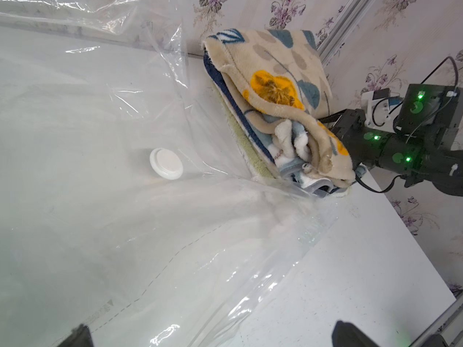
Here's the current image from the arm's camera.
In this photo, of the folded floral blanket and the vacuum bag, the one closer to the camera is the vacuum bag.
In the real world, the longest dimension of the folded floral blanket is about 0.36 m.
